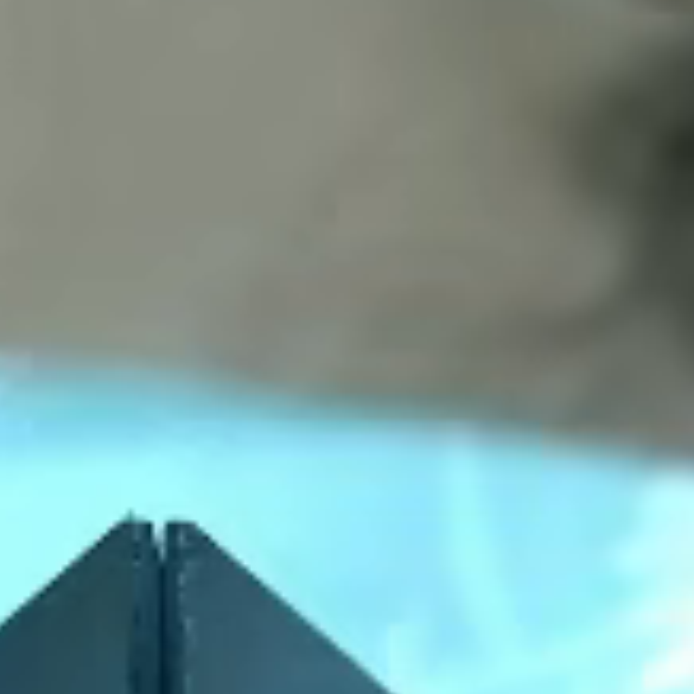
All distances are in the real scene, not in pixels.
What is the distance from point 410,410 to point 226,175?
8.0 cm

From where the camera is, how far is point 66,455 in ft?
1.164

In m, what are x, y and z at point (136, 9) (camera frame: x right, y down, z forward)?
(-0.049, -0.079, 0.356)

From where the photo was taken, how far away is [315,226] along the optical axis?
1.259 ft

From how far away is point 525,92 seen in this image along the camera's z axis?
412 mm

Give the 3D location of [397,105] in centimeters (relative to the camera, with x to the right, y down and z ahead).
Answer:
(1.3, -6.2, 39.3)

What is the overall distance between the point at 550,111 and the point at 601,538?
0.118 m

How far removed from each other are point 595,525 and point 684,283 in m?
0.073

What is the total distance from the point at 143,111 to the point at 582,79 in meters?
0.128

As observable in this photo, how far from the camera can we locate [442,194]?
0.401 m

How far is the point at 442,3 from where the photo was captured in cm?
39.7

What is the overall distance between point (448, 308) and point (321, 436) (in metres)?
0.049

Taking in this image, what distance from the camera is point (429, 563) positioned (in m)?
0.406

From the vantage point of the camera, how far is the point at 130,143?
358 millimetres

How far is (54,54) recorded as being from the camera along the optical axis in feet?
1.139

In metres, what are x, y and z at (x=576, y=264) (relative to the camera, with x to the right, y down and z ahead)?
(0.062, -0.022, 0.423)

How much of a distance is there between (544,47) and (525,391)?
9.2cm

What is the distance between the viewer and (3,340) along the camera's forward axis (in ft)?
1.135
